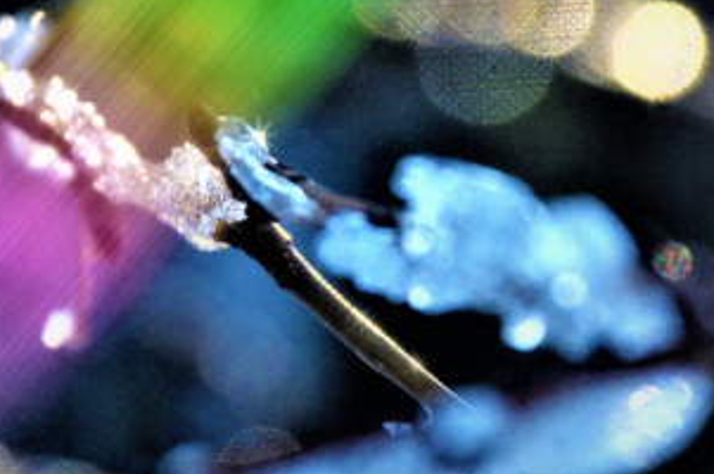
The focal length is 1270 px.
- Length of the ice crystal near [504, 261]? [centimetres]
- 3.1 cm
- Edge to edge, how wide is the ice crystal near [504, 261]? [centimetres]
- 1.0 cm
